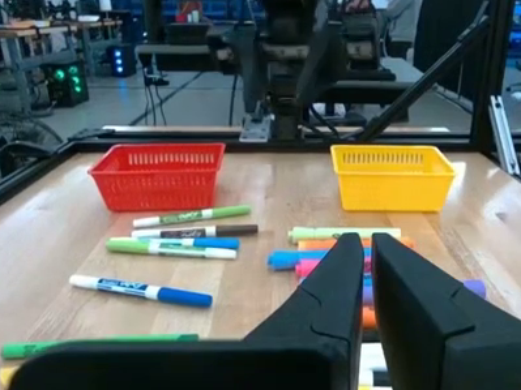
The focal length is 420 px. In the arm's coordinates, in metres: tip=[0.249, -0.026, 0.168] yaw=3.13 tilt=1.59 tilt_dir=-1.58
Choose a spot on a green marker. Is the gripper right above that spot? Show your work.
Green marker: pixel (17, 350)
Going straight down, the gripper lands: below the picture
Error right in the picture ≈ -0.227 m
Error up in the picture ≈ 0.147 m
Picture right, in the arm's axes = (cos(yaw), sin(yaw)) = (cos(3.13), sin(3.13)) = (-1.000, 0.012)
Picture up, in the arm's axes = (-sin(yaw), cos(yaw)) = (-0.012, -1.000)
Move = error right * picture right + error up * picture up = -0.227 * (-1.000, 0.012) + 0.147 * (-0.012, -1.000) = (0.225, -0.150) m
Goal = tip + move = (0.249, -0.026) + (0.225, -0.150) = (0.474, -0.176) m
Distance to move = sqrt(0.225^2 + (-0.150)^2) = 0.270 m
Lined up (within 0.02 m)? 0.270 >= 0.02, so no
